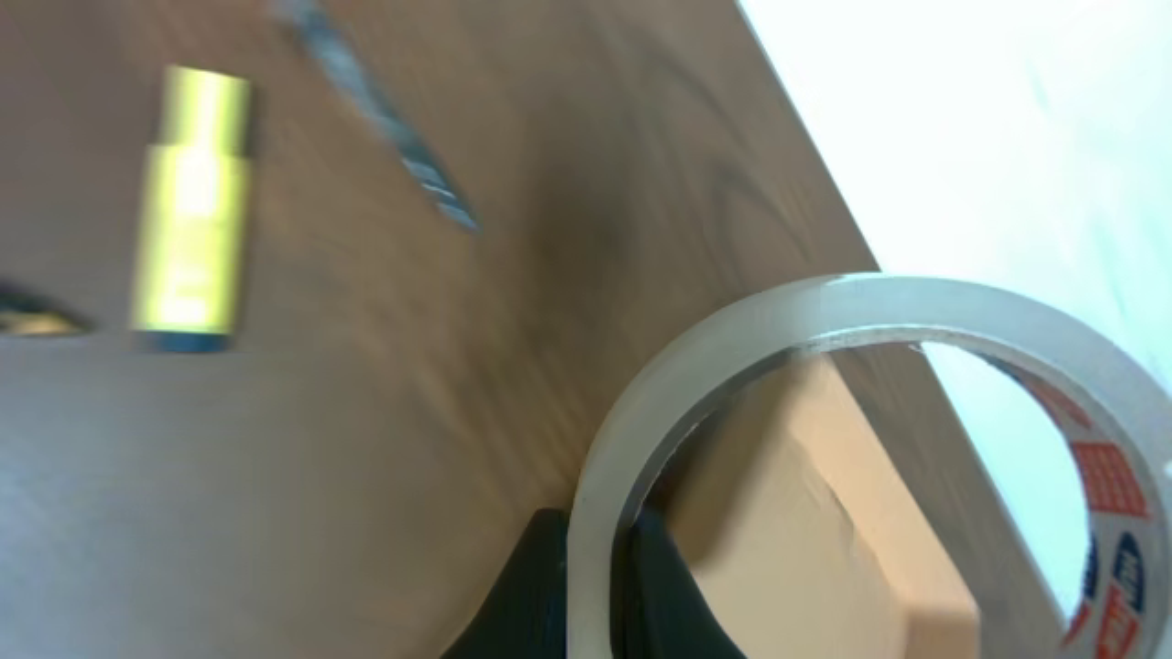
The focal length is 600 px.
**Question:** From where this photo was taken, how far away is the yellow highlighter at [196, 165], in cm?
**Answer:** 23.8cm.

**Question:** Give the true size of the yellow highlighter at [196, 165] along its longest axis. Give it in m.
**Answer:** 0.115m.

